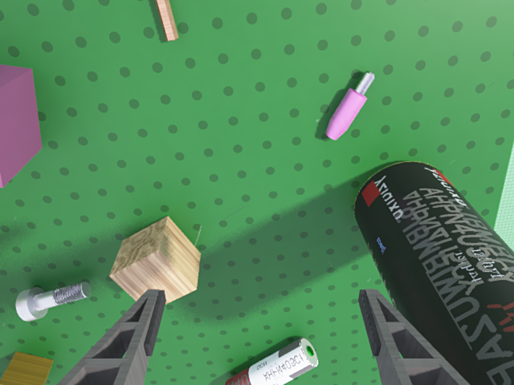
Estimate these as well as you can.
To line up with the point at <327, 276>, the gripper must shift right.
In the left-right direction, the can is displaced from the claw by 6.7 cm right.
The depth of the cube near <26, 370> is 27.5 cm.
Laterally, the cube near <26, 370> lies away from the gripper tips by 15.9 cm left.
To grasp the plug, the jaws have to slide right.
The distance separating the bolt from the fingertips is 18.1 cm.
